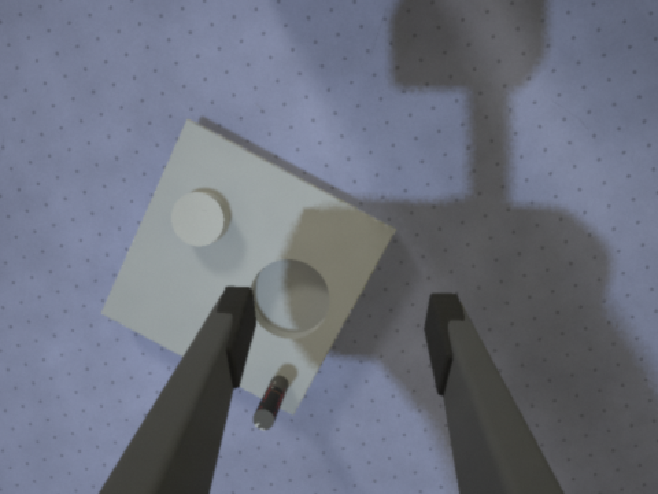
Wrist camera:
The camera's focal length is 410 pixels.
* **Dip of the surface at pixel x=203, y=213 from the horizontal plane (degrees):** 0 degrees
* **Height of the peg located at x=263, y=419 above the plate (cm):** 2.8 cm
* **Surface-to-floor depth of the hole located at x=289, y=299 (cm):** 0.7 cm
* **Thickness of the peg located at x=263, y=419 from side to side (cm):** 0.8 cm
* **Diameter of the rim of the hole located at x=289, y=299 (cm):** 3.5 cm
